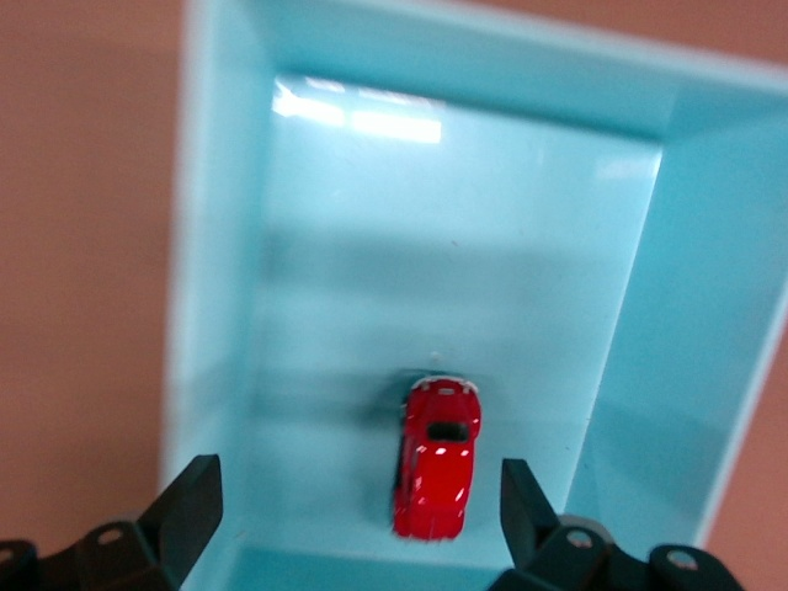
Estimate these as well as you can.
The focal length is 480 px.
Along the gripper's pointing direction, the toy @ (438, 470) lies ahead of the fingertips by 8.7 centimeters.
